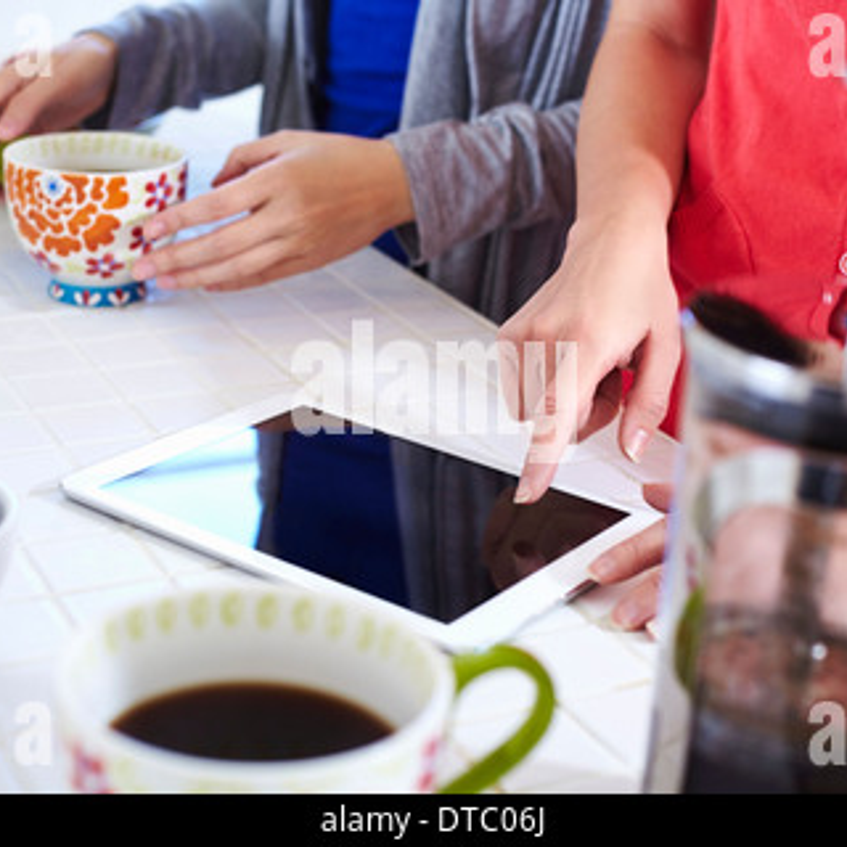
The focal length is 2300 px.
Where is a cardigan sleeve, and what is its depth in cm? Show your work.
Location: (488, 176)
Edge pixels: (398, 231), (575, 136)
Size in pixels = sqrt((575 - 398)**2 + (231 - 136)**2) = 201 px
True size ~ 12.3 cm
Distance = focal length * true size / size in pixels = 2300 * 12.3 / 201 = 140.7 cm
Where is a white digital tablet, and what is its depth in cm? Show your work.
Location: (366, 517)
Edge pixels: (64, 480), (641, 528)
Size in pixels = sqrt((641 - 64)**2 + (528 - 480)**2) = 579 px
True size ~ 26.3 cm
Distance = focal length * true size / size in pixels = 2300 * 26.3 / 579 = 104.5 cm
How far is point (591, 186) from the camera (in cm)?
120.1
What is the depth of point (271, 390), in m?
1.176
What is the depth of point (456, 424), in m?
1.146
